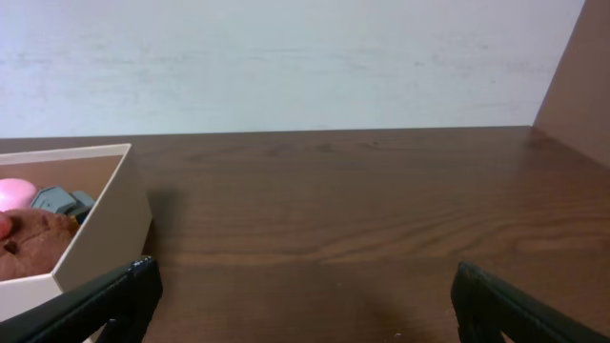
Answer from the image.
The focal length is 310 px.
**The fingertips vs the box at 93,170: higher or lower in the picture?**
lower

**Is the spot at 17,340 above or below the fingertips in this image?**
below

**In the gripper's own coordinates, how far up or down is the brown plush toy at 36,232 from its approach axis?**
down by 6.1 cm

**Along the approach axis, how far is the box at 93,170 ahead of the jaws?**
22.4 cm

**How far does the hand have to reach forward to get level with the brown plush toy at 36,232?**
10.9 cm

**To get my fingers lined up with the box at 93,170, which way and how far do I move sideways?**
left by 22.4 cm

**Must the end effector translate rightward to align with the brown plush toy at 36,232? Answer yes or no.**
no

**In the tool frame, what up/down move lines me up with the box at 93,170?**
down by 6.5 cm

